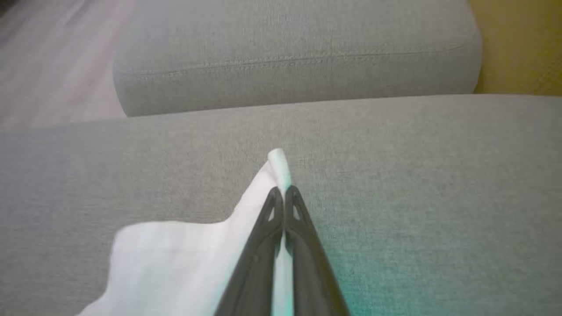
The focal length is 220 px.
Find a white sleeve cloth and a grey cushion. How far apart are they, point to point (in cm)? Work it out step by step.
White sleeve cloth: at (174, 257), depth ~ 12.2 cm
Grey cushion: at (213, 54), depth ~ 27.8 cm
Difference across the image ~ 20.6 cm
Depth difference = 27.8 - 12.2 = 15.6 cm
Distance = sqrt(difference across the image**2 + depth difference**2) = sqrt(20.6**2 + 15.6**2) = 25.8 cm
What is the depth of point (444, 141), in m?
0.16
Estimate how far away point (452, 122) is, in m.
0.17
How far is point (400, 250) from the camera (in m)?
0.12
